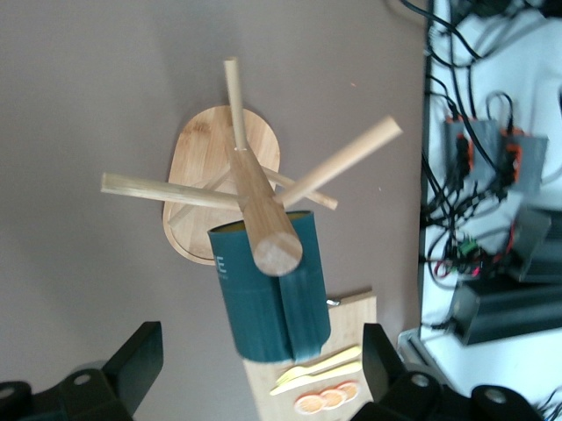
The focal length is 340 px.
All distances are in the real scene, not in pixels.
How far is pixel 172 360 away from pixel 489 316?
553 mm

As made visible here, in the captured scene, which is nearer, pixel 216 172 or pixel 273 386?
pixel 216 172

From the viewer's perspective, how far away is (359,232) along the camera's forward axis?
525 millimetres

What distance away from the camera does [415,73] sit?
1.436 feet

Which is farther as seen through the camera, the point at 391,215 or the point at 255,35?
the point at 391,215

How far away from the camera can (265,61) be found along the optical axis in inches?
15.49

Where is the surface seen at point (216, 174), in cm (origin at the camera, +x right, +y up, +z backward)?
(-8.1, 4.7, -40.8)

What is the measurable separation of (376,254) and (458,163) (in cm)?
18.3

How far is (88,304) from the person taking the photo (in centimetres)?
47.6

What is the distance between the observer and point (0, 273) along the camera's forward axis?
43.0cm

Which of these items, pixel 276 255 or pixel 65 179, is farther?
pixel 65 179

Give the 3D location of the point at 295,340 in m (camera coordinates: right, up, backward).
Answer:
(0.007, -0.079, -0.212)

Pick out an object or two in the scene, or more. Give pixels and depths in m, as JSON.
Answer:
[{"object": "cup", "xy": [255, 307], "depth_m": 0.222}]

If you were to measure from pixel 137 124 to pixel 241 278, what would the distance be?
0.870 ft

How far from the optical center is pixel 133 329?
1.673ft

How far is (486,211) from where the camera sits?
0.570 m

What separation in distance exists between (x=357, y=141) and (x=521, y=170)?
45.0 centimetres

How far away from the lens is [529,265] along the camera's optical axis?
0.570 metres
